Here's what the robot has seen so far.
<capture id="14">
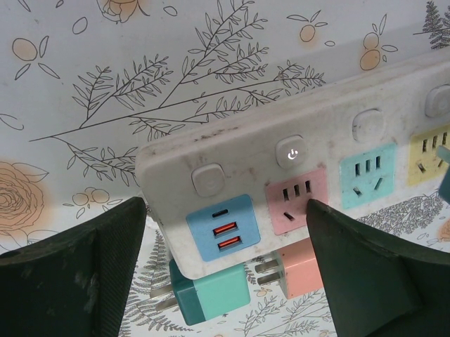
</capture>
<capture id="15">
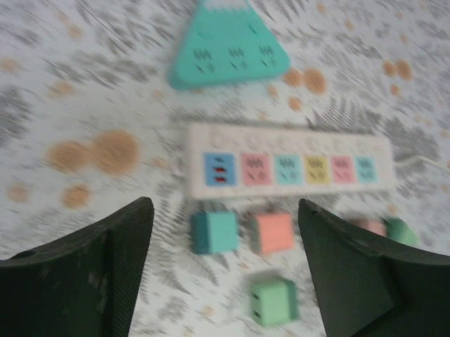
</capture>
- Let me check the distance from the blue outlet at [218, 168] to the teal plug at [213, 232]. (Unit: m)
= 0.063
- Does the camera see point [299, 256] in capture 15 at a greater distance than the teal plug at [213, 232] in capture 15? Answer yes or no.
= Yes
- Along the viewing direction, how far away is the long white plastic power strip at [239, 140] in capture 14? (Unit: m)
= 0.125
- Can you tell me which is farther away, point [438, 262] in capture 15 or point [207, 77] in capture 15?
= point [207, 77] in capture 15
